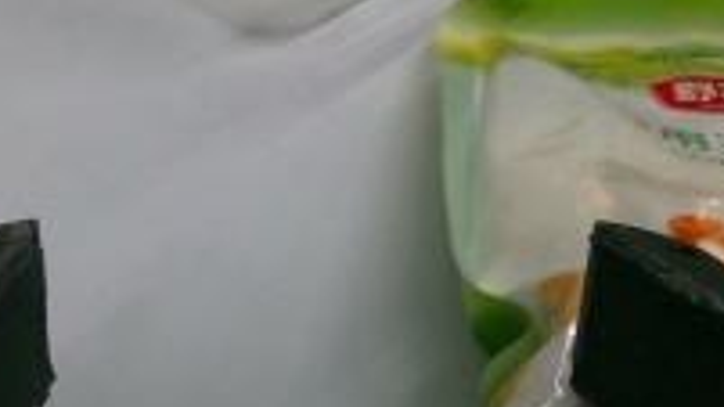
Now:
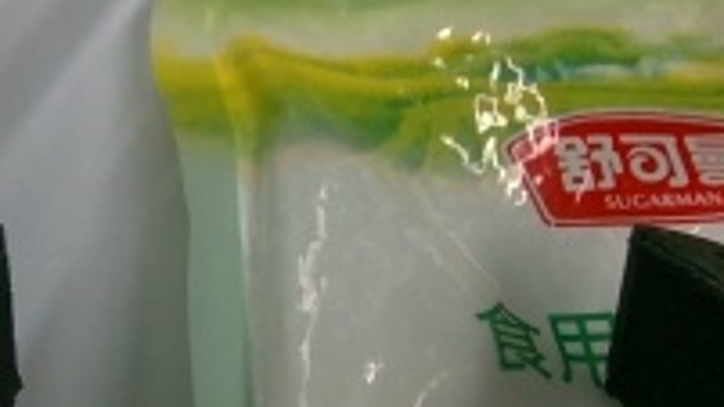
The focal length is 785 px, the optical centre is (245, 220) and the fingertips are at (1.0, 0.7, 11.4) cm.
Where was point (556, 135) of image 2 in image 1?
[676, 80]
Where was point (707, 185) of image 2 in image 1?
out of view
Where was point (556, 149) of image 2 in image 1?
[674, 85]
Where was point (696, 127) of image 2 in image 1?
out of view
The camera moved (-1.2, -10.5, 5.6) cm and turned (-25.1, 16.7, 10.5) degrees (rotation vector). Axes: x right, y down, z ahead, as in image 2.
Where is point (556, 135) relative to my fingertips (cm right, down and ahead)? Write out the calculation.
In image 1: (676, 80)
Lens distortion: small
Corrected for the turn = (676, 80) rotated by (25.1, -16.7, -10.5) degrees = (401, -361)
Shift in y = -361 - 135 = -496 px
Pixels from centre = -361 - 220 = -581 px
Depth = (focal length · move down - pixels from centre · move ahead) / shift = (785 · (-10.5) - (-581) · 5.6) / (-496) = (-8242.5 - (-3253.6)) / (-496) = -4988.9 / (-496) = 10.1 cm
Right of the camera = (x - centre x) · depth / focal length = (556 - 245) · 10.1 / 785 = 4.0 cm
Down from the camera = (y - centre y) · depth / focal length = (135 - 220) · 10.1 / 785 = -1.1 cm
Offset = (right, down, depth) - fingertips = (4.0, -1.1, 10.1) - (1.0, 0.7, 11.4) = (3.0, -1.8, -1.3) cm
Is that point where the fingertips would close? no
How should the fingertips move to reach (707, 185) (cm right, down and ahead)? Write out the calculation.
In image 1: out of view, so can't triangulate
Depth ≈ 10.9 cm
Right of the camera = (x - centre x) · depth / focal length = (707 - 245) · 10.9 / 785 = 6.4 cm
Down from the camera = (y - centre y) · depth / focal length = (185 - 220) · 10.9 / 785 = -0.5 cm
Offset = (right, down, depth) - fingertips = (6.4, -0.5, 10.9) - (1.0, 0.7, 11.4) = (5.4, -1.2, -0.5) cm
Is that point where the fingertips would close? no
